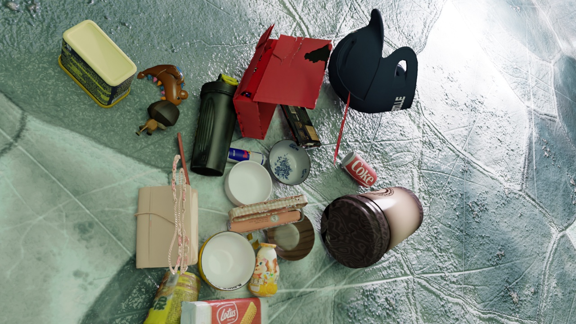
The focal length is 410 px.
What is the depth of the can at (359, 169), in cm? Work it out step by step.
Edge pixels: (345, 156), (373, 184)
Physical span parallel to the image plane: about 10.5 cm
Apparent span = sqrt((373 - 345)^2 + (184 - 156)^2) = 40 px
Depth = focal length * physical span / apparent span = 410 * 10.5 / 40 = 107.6 cm
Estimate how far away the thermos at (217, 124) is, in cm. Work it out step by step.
Edge pixels: (223, 74), (208, 176)
Physical span parallel to the image plane: about 22.5 cm
Apparent span = sqrt((223 - 208)^2 + (176 - 74)^2) = 103 px
Depth = focal length * physical span / apparent span = 410 * 22.5 / 103 = 89.6 cm
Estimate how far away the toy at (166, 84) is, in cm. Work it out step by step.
Edge pixels: (151, 67), (186, 99)
Physical span parallel to the image plane: about 10.2 cm
Apparent span = sqrt((186 - 151)^2 + (99 - 67)^2) = 47 px
Depth = focal length * physical span / apparent span = 410 * 10.2 / 47 = 89.0 cm
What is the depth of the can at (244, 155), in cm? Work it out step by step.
Edge pixels: (228, 154), (265, 160)
Physical span parallel to the image plane: about 8.7 cm
Apparent span = sqrt((265 - 228)^2 + (160 - 154)^2) = 37 px
Depth = focal length * physical span / apparent span = 410 * 8.7 / 37 = 96.4 cm
